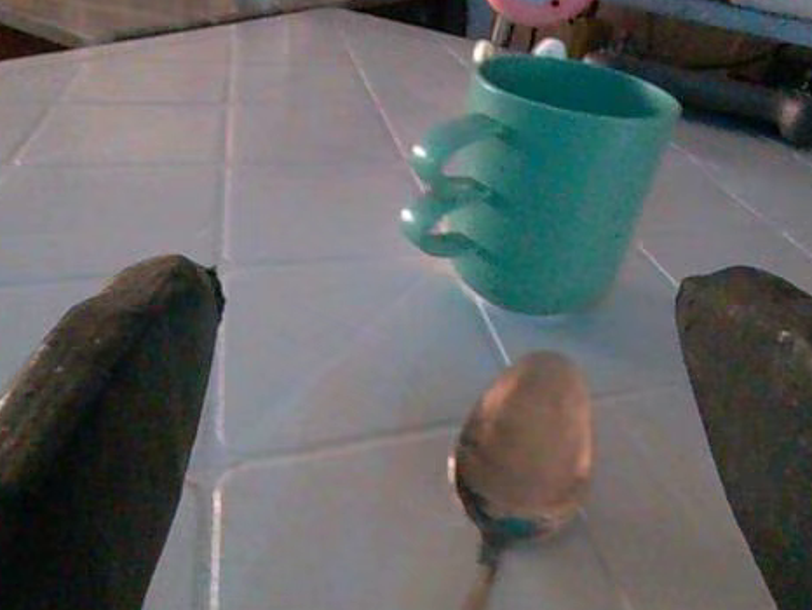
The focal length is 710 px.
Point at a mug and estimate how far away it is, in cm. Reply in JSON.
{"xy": [549, 182], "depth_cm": 24.7}
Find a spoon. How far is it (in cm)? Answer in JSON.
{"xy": [518, 480], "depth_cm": 19.5}
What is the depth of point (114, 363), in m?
0.069
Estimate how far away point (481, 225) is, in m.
0.268
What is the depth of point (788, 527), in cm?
7.4
